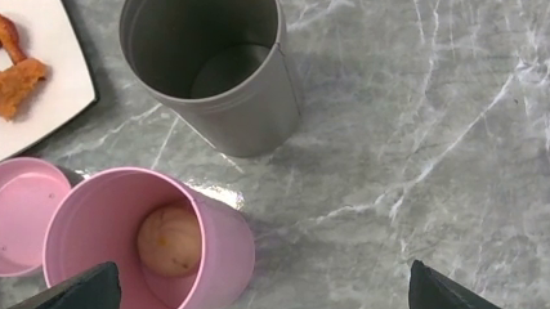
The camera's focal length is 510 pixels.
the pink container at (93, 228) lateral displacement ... Left 128 mm.
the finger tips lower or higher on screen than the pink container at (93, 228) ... Lower.
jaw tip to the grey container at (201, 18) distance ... 303 mm.
